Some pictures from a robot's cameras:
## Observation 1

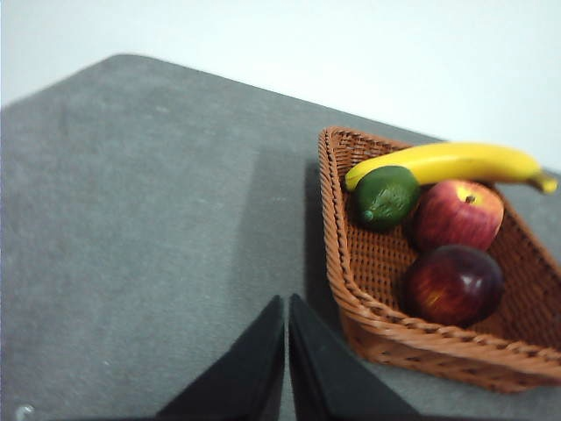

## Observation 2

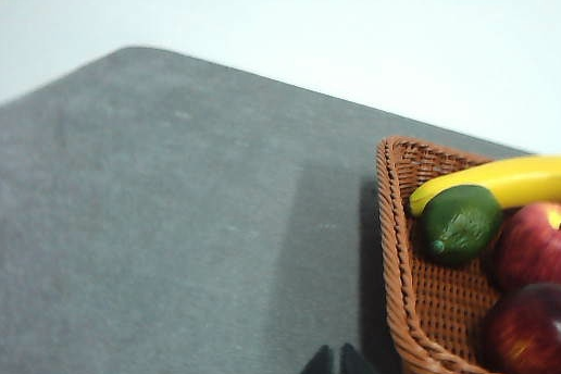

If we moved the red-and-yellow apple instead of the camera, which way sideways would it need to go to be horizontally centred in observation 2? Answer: Left
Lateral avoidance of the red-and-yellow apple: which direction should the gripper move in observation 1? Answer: Left
